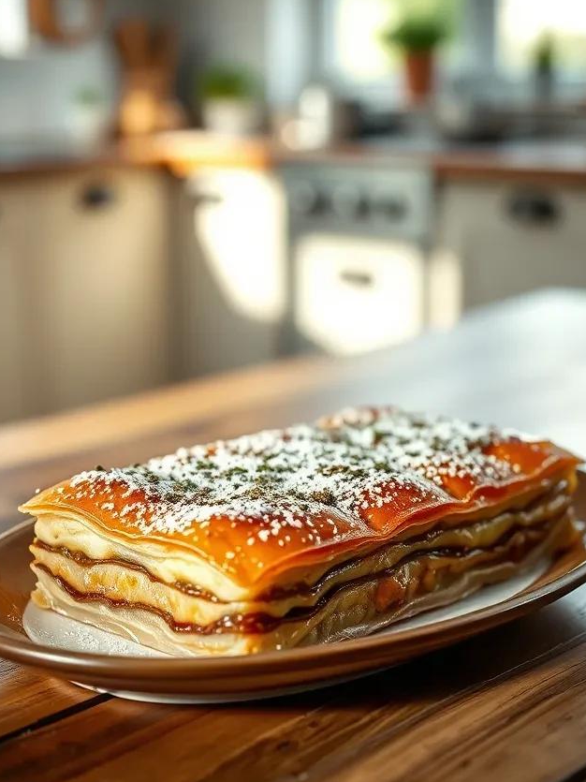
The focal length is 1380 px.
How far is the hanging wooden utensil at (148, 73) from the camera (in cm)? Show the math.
Edge pixels: (137, 20), (152, 136)
Physical size ≈ 36.8 cm
Size in the image = √((152 - 137)² + (136 - 20)²) = 117 px
Distance = focal length · physical size / size in the image = 1380 · 36.8 / 117 = 434.1 cm
